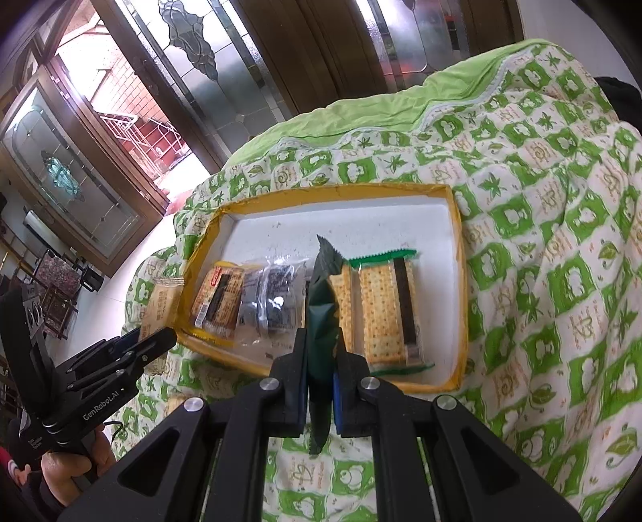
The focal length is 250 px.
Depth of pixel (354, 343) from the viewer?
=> 19.3cm
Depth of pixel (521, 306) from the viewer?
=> 14.9cm
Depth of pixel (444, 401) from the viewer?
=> 6.1cm
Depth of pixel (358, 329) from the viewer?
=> 19.6cm
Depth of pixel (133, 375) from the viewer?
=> 12.4cm
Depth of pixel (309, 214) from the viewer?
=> 29.3cm
